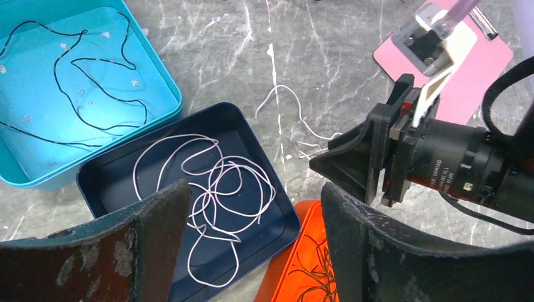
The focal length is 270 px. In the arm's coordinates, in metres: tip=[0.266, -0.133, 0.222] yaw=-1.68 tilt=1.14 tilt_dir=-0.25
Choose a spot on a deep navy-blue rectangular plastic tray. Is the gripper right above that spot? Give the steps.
Deep navy-blue rectangular plastic tray: at (94, 178)
Where the gripper would land: (210, 201)
Offset right in the picture ≈ -0.131 m
Offset up in the picture ≈ 0.021 m
Picture right, in the arm's axes = (cos(yaw), sin(yaw)) = (cos(-1.68), sin(-1.68)) = (-0.109, -0.994)
Picture up, in the arm's axes = (-sin(yaw), cos(yaw)) = (0.994, -0.109)
Move = offset right × picture right + offset up × picture up = -0.131 × (-0.109, -0.994) + 0.021 × (0.994, -0.109) = (0.035, 0.128) m
New position = tip + move = (0.266, -0.133) + (0.035, 0.128) = (0.301, -0.005) m
Distance to move = √(0.035² + 0.128²) = 0.133 m
Lined up (within 0.02 m)? 0.133 ≥ 0.02, so no
